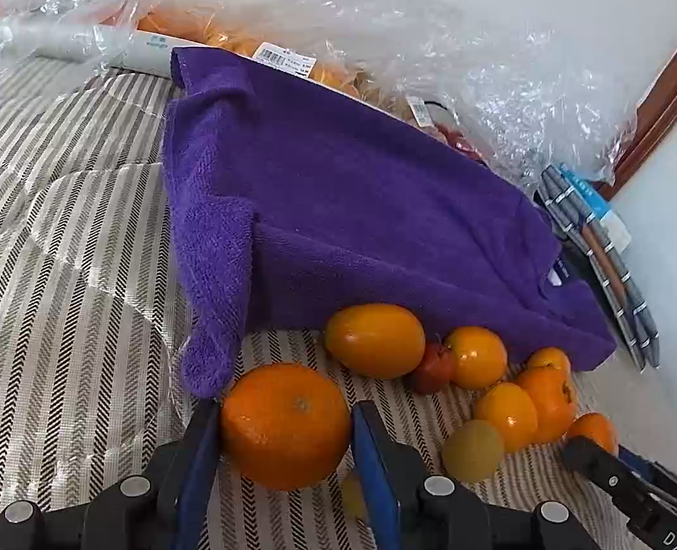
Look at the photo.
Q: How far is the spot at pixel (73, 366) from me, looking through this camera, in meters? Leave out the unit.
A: 0.107
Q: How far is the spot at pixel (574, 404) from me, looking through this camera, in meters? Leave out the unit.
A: 0.181
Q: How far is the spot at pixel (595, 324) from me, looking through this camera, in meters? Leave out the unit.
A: 0.296
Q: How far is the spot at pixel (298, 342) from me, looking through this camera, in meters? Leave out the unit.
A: 0.162
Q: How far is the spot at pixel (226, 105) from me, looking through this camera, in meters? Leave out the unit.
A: 0.195
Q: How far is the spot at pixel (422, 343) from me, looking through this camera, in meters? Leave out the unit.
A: 0.162
